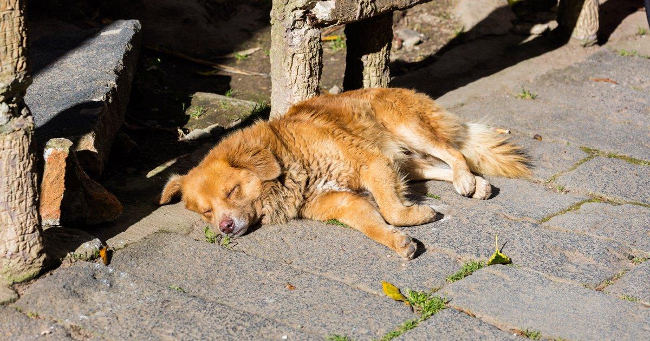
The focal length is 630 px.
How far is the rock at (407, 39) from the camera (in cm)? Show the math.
Endpoints: (402, 46), (422, 35)
Actual size: about 32.3 cm
Size in pixels = sqrt((422 - 402)^2 + (46 - 35)^2) = 23 px
Distance from the camera = focal length * actual size / size in pixels = 630 * 32.3 / 23 = 884.7 cm
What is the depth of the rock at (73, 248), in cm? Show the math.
Endpoints: (44, 248), (102, 242)
Actual size: about 35.8 cm
Size in pixels = sqrt((102 - 44)^2 + (248 - 242)^2) = 58 px
Distance from the camera = focal length * actual size / size in pixels = 630 * 35.8 / 58 = 388.9 cm
